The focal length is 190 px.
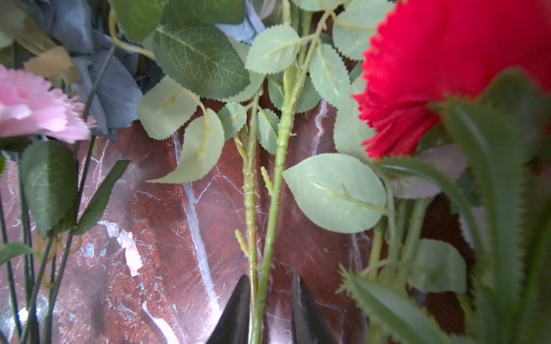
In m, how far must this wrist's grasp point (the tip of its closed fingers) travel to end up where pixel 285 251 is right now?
0.023

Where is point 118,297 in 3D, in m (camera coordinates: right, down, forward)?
(-0.105, 0.081, 0.134)

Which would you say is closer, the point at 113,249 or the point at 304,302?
the point at 304,302

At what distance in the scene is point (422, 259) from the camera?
77 millimetres

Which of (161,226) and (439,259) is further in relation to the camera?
(161,226)

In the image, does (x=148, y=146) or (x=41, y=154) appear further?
(x=148, y=146)

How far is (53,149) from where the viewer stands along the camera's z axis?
91mm

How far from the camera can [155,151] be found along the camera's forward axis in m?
0.150

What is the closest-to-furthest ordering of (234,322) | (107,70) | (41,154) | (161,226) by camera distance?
1. (234,322)
2. (41,154)
3. (107,70)
4. (161,226)

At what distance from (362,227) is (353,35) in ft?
0.306

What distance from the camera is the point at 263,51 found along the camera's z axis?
0.292 ft

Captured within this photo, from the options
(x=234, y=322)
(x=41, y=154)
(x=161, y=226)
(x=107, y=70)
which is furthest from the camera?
(x=161, y=226)

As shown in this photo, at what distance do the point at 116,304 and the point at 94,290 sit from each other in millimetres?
22

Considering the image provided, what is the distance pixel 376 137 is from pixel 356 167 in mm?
14

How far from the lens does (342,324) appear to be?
10.2cm

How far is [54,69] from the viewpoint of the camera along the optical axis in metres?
0.095

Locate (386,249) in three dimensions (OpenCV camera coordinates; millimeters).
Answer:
(49, 30, 80)

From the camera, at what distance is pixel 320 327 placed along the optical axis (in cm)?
6.3

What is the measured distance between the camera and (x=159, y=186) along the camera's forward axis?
0.143 meters

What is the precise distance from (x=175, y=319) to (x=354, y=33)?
0.189 meters

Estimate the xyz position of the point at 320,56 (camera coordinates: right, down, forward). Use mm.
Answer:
(27, -57, 101)

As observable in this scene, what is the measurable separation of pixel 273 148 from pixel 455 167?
7.8cm

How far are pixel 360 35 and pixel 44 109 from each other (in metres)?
0.152

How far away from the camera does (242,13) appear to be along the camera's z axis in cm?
9.0

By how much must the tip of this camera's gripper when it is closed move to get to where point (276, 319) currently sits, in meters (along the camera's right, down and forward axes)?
(0.004, 0.026, 0.014)

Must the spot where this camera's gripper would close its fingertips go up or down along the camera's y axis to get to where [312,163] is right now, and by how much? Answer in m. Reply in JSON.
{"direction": "up", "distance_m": 0.055}

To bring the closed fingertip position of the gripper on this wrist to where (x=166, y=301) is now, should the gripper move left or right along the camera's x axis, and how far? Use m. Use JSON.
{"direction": "left", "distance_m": 0.067}
